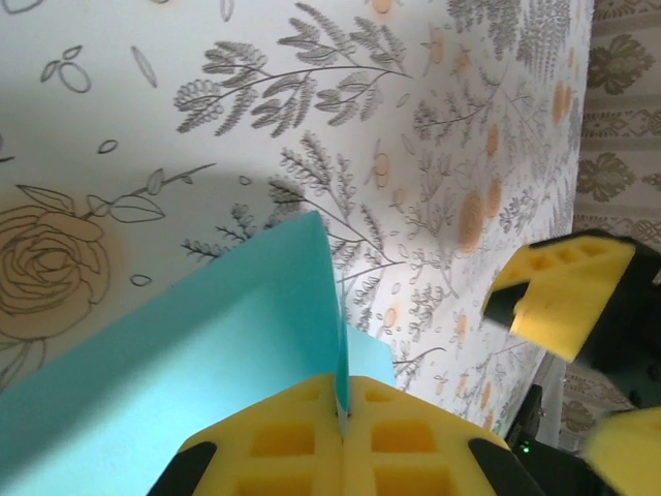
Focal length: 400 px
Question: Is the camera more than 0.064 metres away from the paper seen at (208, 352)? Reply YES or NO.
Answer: YES

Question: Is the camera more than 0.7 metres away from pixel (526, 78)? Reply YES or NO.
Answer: NO

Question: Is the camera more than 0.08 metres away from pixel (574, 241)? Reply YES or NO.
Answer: YES

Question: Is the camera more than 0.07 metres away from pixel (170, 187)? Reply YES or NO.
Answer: YES

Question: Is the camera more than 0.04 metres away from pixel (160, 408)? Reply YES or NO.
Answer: YES

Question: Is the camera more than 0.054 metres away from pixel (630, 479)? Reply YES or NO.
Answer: YES

